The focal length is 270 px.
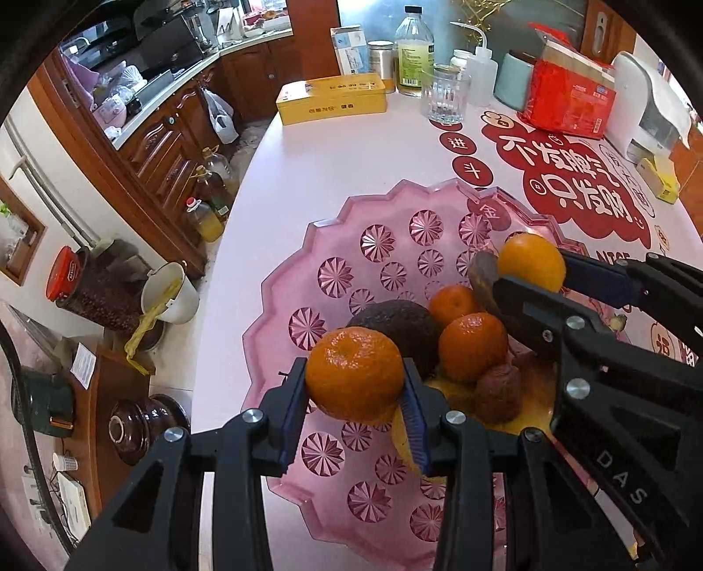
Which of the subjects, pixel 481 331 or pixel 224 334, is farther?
pixel 224 334

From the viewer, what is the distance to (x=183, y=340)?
103.5 centimetres

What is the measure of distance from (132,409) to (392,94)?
1.151m

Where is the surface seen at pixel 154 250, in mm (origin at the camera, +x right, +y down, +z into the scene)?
(-824, -201, 907)

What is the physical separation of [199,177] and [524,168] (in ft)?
4.451

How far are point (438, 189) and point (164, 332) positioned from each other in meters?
1.307

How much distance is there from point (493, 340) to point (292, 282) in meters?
0.129

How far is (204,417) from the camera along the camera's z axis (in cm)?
19.9

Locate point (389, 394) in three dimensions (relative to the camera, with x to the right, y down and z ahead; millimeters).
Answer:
(15, 36, 97)

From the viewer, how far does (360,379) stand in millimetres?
94

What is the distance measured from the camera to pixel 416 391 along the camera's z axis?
0.091m

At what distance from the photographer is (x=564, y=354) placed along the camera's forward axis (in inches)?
2.37

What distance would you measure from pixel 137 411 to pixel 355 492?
0.924 metres

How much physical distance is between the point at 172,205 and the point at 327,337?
1268mm

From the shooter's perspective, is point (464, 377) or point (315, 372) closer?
point (315, 372)

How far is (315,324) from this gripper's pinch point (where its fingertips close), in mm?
60

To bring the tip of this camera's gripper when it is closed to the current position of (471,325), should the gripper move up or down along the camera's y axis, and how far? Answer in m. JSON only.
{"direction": "up", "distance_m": 0.020}

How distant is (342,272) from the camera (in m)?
0.196

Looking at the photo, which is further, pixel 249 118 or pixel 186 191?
pixel 249 118

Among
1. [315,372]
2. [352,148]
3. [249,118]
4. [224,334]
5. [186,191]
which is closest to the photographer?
[315,372]

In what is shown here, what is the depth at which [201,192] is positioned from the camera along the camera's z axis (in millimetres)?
1141

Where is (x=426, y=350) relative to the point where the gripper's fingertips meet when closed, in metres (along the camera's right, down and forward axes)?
(0.043, -0.006, 0.013)

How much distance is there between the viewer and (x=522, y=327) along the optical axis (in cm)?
12.6

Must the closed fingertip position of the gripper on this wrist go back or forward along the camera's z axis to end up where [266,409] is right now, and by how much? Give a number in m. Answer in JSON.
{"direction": "back", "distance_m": 0.047}

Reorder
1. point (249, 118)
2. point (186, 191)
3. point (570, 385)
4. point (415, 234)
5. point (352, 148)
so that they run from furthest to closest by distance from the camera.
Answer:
point (249, 118), point (186, 191), point (352, 148), point (415, 234), point (570, 385)

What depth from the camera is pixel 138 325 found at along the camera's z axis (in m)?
0.894

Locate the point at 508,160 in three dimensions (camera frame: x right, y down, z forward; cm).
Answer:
(22.8, -19.8, 30.4)
